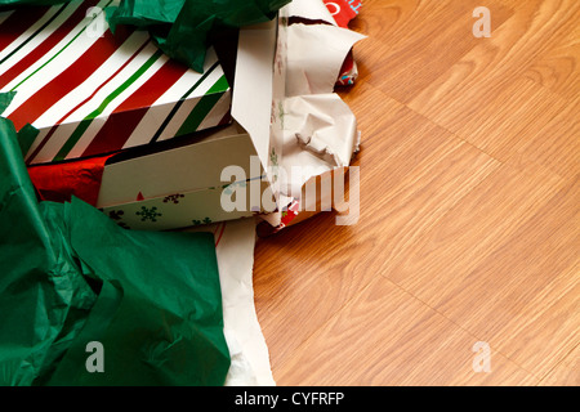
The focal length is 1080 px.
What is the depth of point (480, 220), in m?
1.510
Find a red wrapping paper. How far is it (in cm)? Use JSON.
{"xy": [70, 179], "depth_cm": 139.9}
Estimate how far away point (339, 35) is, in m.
1.659
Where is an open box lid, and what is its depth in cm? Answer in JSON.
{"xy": [221, 142], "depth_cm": 138.0}
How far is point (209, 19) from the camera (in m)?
1.400
